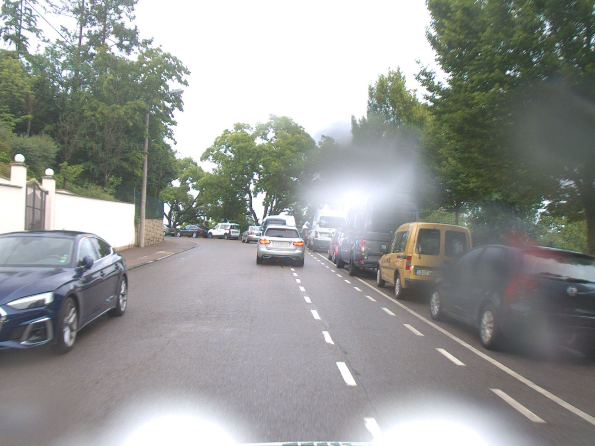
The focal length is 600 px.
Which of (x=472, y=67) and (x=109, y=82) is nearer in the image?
(x=472, y=67)

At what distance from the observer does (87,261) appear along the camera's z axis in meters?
8.05

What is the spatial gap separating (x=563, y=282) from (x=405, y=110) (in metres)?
20.0

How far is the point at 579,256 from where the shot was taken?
26.9ft

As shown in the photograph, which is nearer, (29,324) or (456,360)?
(29,324)

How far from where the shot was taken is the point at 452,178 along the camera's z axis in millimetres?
18140

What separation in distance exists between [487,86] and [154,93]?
2679 cm

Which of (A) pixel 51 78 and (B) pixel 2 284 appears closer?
(B) pixel 2 284

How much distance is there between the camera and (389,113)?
27.3 metres

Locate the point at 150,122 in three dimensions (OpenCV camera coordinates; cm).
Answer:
(-832, -543, 3406)

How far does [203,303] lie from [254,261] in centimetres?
1226

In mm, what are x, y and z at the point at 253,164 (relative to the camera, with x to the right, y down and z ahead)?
(-4932, -6273, 67538)

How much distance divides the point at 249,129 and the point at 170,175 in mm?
30861

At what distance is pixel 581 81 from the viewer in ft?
29.5

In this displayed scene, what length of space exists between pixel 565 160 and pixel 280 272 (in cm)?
1016

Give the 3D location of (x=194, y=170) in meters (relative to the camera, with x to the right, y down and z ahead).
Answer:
(-13.37, -6.48, 77.96)

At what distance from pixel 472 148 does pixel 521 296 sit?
4.98m

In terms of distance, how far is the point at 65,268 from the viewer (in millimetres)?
7801

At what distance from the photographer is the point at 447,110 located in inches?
461

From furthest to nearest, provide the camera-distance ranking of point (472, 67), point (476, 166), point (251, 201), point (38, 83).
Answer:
point (251, 201) → point (38, 83) → point (476, 166) → point (472, 67)

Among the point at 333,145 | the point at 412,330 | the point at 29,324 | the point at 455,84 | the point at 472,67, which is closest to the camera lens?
the point at 29,324

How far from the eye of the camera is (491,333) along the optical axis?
8.42m

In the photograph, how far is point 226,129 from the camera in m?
72.1
